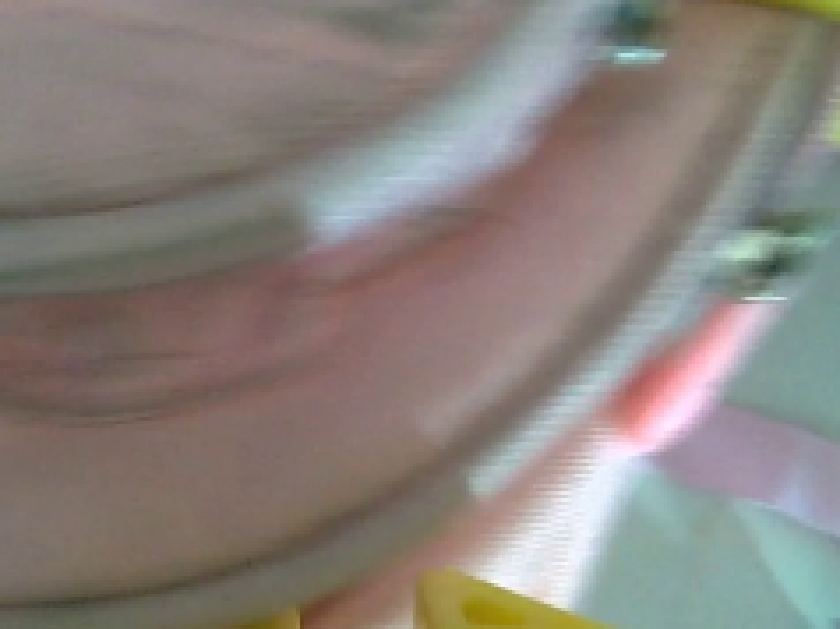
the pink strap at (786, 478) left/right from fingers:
4.8 inches to the right
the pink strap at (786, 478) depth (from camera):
9.3 inches
